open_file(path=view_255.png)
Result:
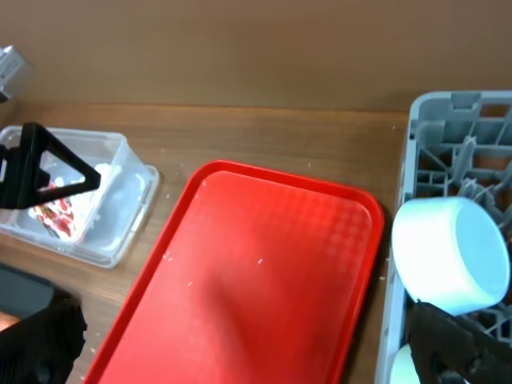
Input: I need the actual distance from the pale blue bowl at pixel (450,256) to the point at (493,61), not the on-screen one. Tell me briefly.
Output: ~262 millimeters
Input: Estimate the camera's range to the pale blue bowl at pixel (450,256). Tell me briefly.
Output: Its depth is about 295 millimeters.
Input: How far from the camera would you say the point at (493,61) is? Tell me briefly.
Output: Roughly 409 millimeters.
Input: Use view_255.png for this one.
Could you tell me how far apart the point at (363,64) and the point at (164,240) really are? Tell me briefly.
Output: Estimated: 378 millimeters.
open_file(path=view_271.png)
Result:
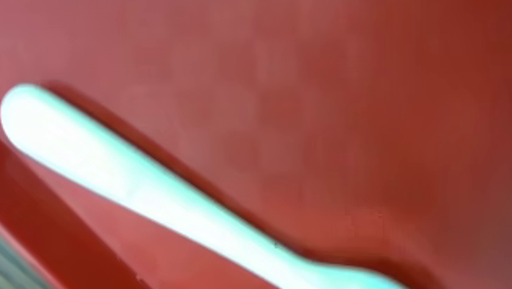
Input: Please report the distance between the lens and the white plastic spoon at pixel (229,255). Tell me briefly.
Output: The camera is 158 millimeters from the white plastic spoon at pixel (229,255).
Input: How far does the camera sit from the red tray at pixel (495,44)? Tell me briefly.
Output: 120 millimeters, roughly.
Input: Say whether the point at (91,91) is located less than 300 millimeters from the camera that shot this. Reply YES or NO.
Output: YES.
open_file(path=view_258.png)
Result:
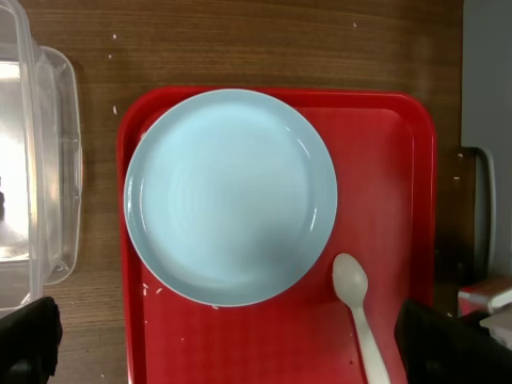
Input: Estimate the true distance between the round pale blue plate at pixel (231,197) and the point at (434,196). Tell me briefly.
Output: The distance is about 204 millimeters.
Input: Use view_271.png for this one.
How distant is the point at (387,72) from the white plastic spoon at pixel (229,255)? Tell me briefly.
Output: About 73 millimeters apart.
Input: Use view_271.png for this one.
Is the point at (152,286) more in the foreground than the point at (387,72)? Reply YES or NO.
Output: NO.
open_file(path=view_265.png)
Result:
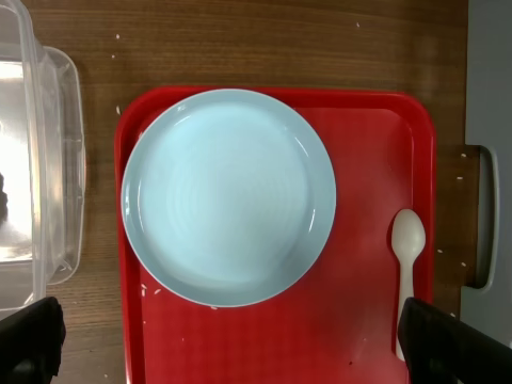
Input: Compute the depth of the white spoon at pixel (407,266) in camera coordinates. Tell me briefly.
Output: The depth is 360 millimeters.
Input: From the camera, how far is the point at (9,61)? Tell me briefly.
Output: Roughly 259 millimeters from the viewpoint.
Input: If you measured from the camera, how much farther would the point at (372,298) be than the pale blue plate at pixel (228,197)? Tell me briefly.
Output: Approximately 50 millimeters.
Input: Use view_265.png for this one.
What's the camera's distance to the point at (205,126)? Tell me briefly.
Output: About 300 millimeters from the camera.
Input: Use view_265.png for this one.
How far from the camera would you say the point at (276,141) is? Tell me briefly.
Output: About 319 millimeters from the camera.
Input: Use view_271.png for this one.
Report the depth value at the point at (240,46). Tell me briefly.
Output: The point at (240,46) sits about 144 millimeters away.
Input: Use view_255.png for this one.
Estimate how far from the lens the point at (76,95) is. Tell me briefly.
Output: Its depth is about 763 millimeters.
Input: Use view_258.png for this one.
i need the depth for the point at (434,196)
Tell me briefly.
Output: Depth: 357 millimeters.
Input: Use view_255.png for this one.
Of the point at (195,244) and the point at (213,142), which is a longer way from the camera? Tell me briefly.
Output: The point at (213,142) is farther.
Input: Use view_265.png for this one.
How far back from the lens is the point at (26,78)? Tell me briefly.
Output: Maybe 175 millimeters.
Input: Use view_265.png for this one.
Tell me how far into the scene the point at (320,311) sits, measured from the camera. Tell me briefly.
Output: I'd say 346 millimeters.
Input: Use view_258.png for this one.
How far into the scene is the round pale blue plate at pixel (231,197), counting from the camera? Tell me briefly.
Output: 312 millimeters from the camera.
